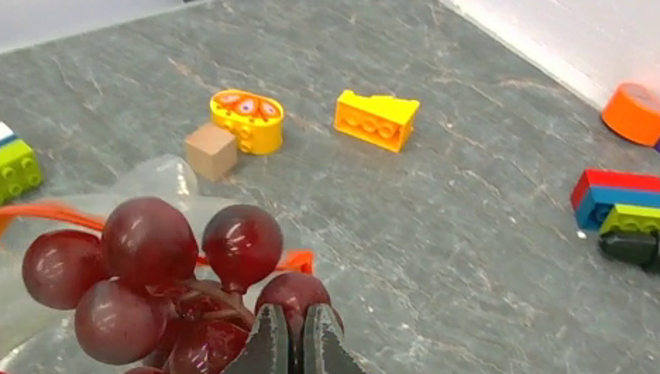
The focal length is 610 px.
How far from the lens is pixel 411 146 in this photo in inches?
21.84

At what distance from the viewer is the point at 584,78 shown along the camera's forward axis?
654 millimetres

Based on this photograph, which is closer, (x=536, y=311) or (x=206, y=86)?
(x=536, y=311)

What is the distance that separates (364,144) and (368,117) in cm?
2.5

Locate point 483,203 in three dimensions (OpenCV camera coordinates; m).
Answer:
(0.126, 0.015, 0.510)

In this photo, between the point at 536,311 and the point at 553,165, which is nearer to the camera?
the point at 536,311

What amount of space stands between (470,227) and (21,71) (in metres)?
0.44

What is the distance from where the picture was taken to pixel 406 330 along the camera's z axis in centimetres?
41.2

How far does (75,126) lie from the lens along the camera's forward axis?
1.751ft

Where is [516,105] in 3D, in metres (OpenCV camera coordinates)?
(0.183, -0.079, 0.618)

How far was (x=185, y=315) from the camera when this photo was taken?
0.15 metres

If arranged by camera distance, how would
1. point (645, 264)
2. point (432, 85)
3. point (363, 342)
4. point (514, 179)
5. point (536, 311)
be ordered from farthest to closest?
point (432, 85), point (514, 179), point (645, 264), point (536, 311), point (363, 342)

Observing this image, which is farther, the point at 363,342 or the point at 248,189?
the point at 248,189

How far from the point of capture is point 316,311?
13.3cm

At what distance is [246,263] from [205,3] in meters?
0.61

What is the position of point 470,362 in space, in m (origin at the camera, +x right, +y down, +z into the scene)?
(0.093, 0.116, 0.398)

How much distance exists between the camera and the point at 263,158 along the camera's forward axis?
1.725 ft

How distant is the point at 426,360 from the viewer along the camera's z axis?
396 millimetres

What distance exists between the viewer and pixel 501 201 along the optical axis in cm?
51.4

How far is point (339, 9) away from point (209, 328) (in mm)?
628

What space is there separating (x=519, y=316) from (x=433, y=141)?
7.54 inches

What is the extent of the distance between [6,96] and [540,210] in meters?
0.48

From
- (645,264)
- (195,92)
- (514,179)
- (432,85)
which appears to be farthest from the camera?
(432,85)
